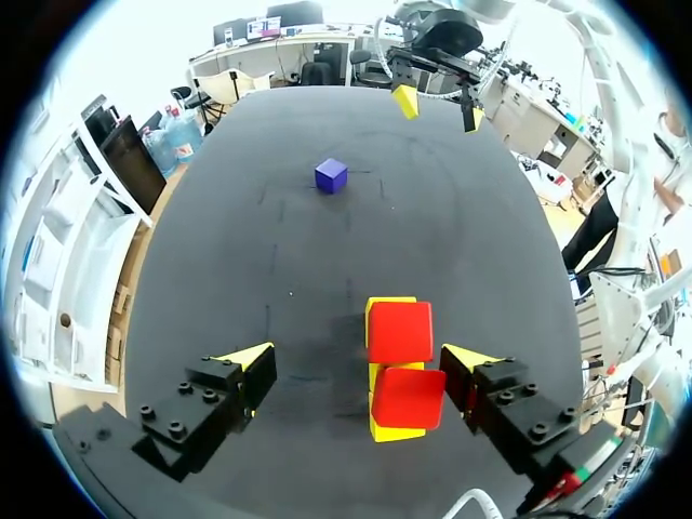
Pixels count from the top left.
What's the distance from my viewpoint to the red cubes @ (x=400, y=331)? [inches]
About 4.1 inches
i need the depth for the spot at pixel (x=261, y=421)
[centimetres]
About 17.0 centimetres
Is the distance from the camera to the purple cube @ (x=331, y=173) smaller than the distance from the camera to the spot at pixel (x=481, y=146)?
Yes
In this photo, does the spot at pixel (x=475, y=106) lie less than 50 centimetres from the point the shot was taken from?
Yes
